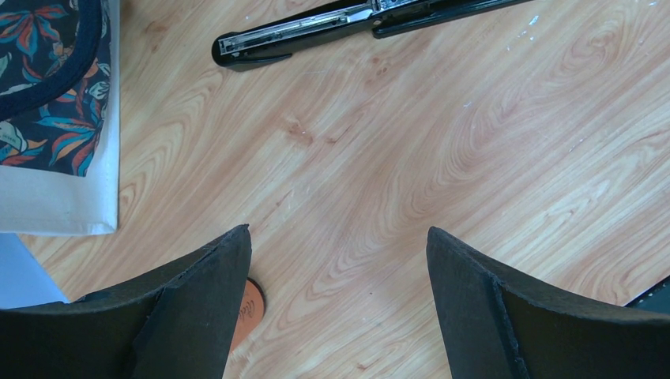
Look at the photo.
The surface at <275, 261> lies at a distance from the surface at <504, 163> of about 22.0 centimetres.
For the surface at <99, 114> versus the surface at <504, 163>, the deeper object is the surface at <99, 114>.
Seen from the camera, the surface at <275, 261> lies further off than the surface at <127, 333> by about 26.2 centimetres.
The surface at <536, 359> sits 6.7 centimetres from the camera.
From the lens, the surface at <604, 230> is about 26.3 centimetres away.
